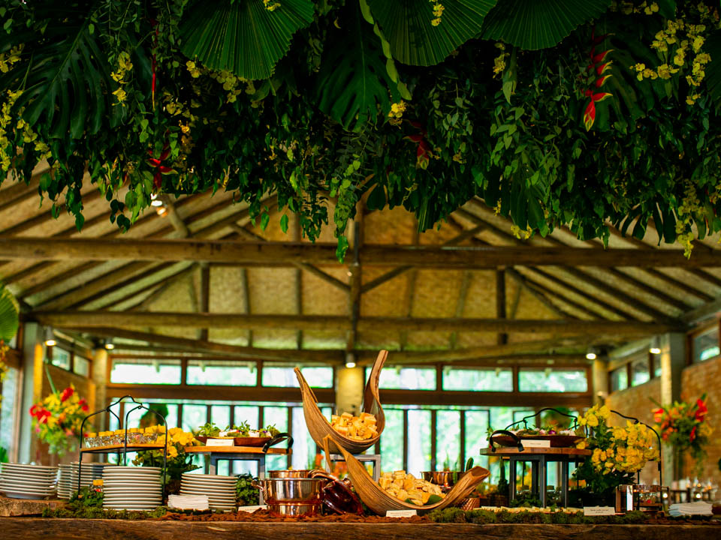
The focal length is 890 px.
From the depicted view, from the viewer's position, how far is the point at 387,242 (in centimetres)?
1448

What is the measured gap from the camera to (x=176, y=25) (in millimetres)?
2466

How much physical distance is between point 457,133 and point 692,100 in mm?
719

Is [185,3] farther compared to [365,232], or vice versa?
[365,232]

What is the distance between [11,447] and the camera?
1321 cm

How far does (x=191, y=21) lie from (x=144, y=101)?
1.03ft

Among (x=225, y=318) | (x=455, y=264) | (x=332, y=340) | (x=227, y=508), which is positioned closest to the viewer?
(x=227, y=508)

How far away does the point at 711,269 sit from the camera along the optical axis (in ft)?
39.5

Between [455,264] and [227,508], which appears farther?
[455,264]

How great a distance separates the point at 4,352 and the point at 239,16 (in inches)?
336

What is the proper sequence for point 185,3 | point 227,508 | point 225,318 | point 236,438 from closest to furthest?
point 185,3
point 227,508
point 236,438
point 225,318

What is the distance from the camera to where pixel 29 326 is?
1374 centimetres

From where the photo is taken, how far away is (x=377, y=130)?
9.63 ft

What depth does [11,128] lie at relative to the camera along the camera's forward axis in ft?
8.75

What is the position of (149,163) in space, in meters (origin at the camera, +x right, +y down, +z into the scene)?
(-0.69, -0.35, 2.90)

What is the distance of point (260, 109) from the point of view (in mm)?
2876

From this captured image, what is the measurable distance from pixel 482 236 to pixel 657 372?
12.0 ft

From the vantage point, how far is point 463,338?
16.6 m

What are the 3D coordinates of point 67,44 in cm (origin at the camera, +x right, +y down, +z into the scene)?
(-83, -64, 251)

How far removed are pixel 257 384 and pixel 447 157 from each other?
14360 millimetres

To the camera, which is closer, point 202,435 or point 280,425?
point 202,435

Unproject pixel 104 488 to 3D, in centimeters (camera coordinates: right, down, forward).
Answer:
(-103, 88, 356)

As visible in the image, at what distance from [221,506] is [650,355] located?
12654 millimetres
